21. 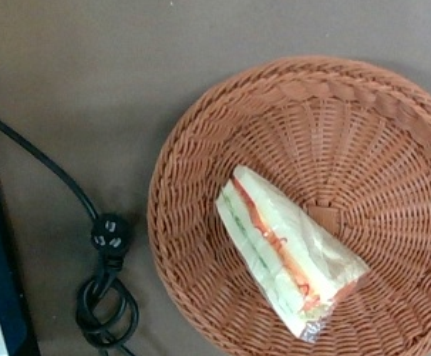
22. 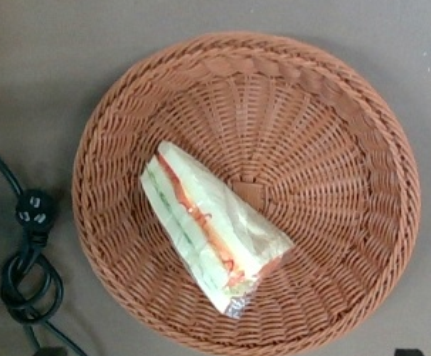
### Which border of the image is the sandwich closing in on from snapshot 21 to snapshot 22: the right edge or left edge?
left edge

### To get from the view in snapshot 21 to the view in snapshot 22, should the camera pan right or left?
right

